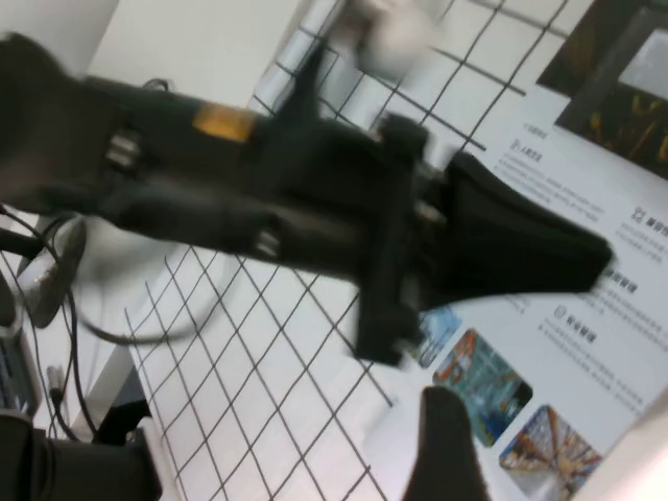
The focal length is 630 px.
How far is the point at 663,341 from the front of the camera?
287mm

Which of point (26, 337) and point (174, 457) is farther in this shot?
point (26, 337)

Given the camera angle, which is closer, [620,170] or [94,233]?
[620,170]

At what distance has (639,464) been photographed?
0.921ft

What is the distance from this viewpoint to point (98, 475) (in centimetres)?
55.9

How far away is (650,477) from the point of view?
0.276 m

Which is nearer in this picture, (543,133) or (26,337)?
(543,133)

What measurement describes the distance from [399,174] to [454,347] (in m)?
0.161

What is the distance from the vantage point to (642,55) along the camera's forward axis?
343 mm

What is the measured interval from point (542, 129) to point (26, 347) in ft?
2.321

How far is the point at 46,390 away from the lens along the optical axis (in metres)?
0.747

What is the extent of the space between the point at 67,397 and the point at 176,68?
420 mm

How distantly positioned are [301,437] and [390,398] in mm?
91

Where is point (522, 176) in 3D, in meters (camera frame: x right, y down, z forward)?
(0.114, -0.052, 0.378)

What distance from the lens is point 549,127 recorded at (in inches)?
14.77

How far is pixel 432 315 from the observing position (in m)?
0.393

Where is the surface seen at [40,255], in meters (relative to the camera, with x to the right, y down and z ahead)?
(-0.375, -0.012, 0.822)

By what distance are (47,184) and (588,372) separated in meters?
0.254

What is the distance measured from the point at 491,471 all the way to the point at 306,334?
0.196m

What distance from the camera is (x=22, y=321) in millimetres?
839

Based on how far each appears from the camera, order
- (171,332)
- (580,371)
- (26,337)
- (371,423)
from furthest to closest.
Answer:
(26,337) → (171,332) → (371,423) → (580,371)

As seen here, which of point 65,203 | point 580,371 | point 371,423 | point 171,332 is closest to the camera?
point 65,203

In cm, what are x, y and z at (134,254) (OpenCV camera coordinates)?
(-23.3, -1.2, 74.9)
